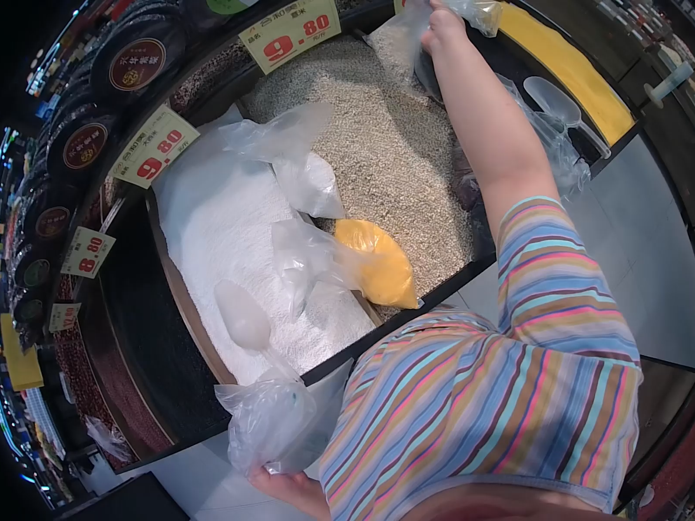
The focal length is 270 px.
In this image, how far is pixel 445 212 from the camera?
47.6 cm

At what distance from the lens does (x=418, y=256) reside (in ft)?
1.652

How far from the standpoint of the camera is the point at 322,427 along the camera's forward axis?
1.308 feet

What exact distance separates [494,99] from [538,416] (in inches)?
12.48

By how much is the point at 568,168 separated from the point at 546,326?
0.285 metres

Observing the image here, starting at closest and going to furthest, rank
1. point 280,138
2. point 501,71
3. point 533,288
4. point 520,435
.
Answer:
point 520,435, point 533,288, point 280,138, point 501,71

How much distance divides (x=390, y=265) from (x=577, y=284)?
34.2cm

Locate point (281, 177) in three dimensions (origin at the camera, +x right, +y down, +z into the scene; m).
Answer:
(-0.110, -0.136, 0.417)

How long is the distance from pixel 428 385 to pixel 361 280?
0.894ft

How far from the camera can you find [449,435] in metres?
0.163

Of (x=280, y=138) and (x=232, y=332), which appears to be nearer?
(x=280, y=138)

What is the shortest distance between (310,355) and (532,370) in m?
0.474

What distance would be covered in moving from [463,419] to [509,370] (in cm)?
5.1

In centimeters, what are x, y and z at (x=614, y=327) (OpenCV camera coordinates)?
(18.0, 4.4, 10.8)

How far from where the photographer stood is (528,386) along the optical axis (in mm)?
135

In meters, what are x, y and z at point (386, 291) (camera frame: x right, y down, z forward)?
(0.070, 0.056, 0.477)

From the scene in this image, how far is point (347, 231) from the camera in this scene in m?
0.517

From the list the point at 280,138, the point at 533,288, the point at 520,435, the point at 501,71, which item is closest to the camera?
the point at 520,435

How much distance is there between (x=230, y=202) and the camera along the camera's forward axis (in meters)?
0.559

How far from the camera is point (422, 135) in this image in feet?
1.702

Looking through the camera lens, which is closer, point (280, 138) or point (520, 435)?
point (520, 435)

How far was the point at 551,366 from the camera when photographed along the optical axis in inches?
5.03
